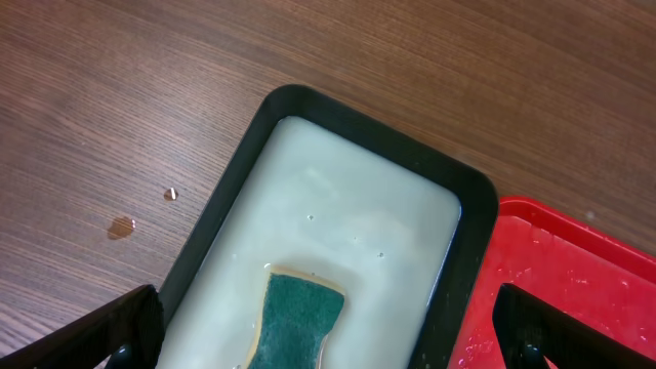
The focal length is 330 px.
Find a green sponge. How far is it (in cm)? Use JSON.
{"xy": [303, 301], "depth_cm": 24.6}
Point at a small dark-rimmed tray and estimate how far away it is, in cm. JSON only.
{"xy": [294, 100], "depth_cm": 25.4}
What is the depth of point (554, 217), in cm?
27.1
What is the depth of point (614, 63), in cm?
33.1
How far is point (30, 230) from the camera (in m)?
0.24
